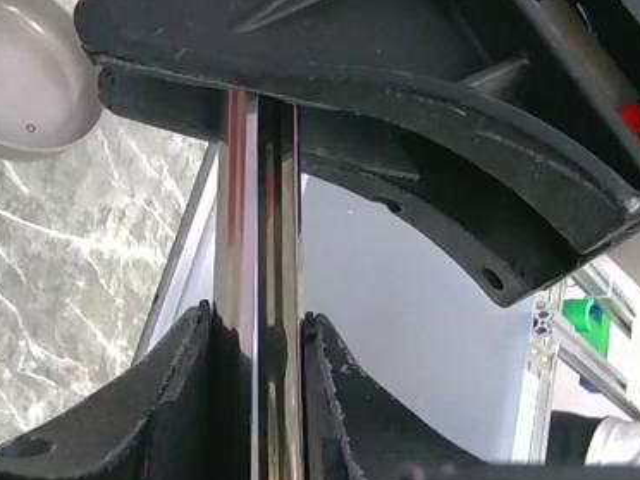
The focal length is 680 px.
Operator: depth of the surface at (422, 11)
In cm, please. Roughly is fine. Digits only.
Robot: 14
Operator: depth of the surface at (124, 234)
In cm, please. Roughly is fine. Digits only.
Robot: 43
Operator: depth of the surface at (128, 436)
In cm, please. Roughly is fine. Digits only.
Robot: 8
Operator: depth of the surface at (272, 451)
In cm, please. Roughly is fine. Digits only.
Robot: 12
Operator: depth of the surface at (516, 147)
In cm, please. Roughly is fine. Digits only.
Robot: 13
